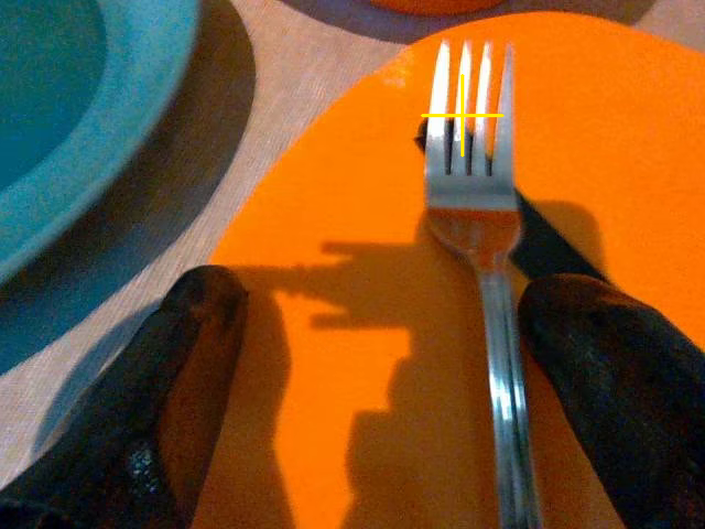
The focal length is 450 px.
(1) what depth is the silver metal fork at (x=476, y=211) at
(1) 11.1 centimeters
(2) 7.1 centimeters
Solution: 1
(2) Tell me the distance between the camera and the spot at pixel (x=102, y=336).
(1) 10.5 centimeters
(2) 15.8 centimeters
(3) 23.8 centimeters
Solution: 1
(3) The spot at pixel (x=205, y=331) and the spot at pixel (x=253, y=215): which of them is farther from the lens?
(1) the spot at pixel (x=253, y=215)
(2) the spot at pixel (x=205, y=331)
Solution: 1
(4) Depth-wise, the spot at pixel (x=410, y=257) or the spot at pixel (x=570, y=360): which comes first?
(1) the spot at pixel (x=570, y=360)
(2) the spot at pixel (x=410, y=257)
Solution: 1
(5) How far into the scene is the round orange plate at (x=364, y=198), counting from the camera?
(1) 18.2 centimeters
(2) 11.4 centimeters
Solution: 2
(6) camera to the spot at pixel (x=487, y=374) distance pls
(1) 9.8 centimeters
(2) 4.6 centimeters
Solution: 1
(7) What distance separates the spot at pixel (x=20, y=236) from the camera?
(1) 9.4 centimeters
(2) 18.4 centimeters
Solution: 1
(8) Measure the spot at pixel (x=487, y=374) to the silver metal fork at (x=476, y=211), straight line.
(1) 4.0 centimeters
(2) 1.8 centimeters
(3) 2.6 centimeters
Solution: 1
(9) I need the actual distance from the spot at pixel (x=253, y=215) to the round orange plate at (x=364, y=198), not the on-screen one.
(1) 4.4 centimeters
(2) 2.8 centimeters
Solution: 2
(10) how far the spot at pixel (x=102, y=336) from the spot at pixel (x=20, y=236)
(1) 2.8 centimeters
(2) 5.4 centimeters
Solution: 1
